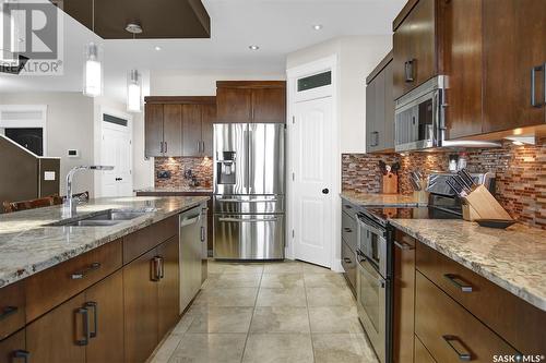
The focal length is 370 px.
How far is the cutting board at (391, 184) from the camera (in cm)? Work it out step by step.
Edges: (390, 172), (390, 194)
True size ≈ 24.3 cm
Size in the image = 194 − 172 = 22 px
Depth = focal length × true size / size in the image = 370 × 24.3 / 22 = 408.7 cm
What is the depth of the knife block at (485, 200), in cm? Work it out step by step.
Edges: (467, 219), (512, 219)
True size ≈ 22.4 cm
Size in the image = 512 − 467 = 45 px
Depth = focal length × true size / size in the image = 370 × 22.4 / 45 = 184.2 cm
